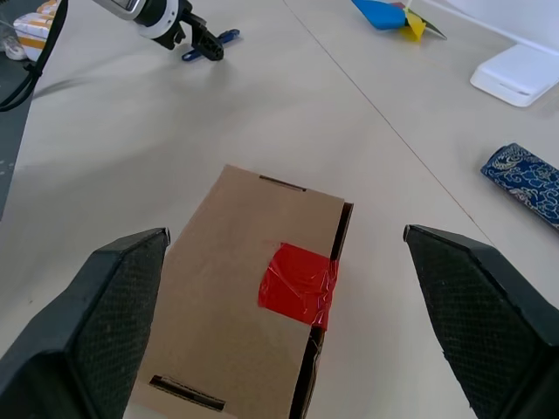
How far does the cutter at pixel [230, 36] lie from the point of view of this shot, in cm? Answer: 51.0 cm
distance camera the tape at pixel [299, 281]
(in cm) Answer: 18.7 cm
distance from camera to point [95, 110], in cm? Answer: 38.0 cm
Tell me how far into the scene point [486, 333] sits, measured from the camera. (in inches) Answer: 2.6 in
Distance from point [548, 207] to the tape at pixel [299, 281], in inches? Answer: 10.6 in
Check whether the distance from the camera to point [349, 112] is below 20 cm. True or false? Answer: false
